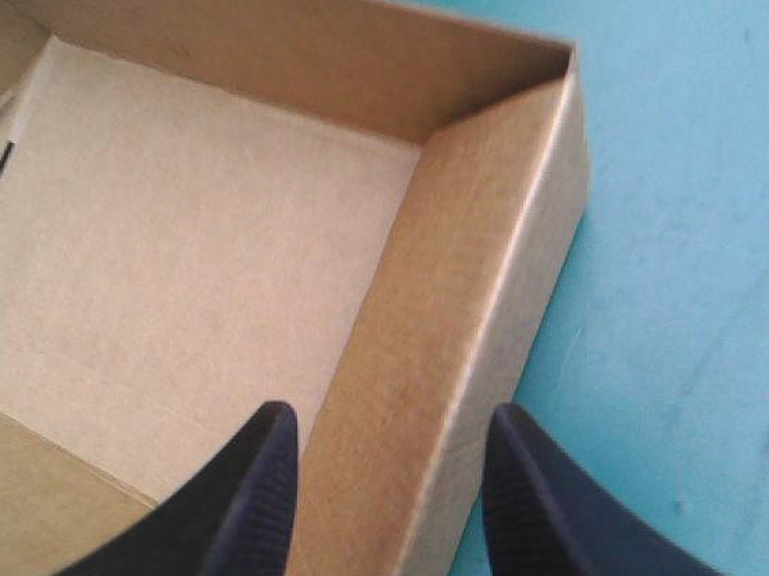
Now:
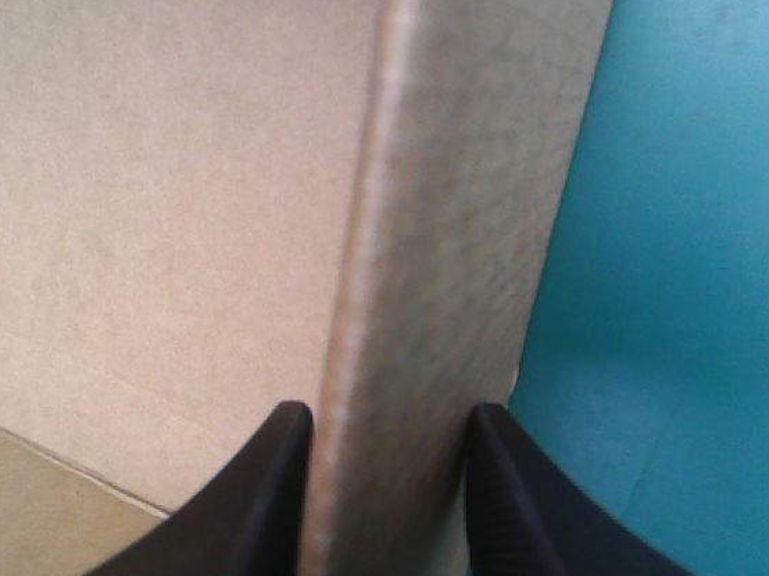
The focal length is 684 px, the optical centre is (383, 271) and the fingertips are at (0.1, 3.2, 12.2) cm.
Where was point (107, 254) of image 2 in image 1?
[218, 328]
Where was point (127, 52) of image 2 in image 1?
[275, 200]
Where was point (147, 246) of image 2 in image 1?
[252, 325]
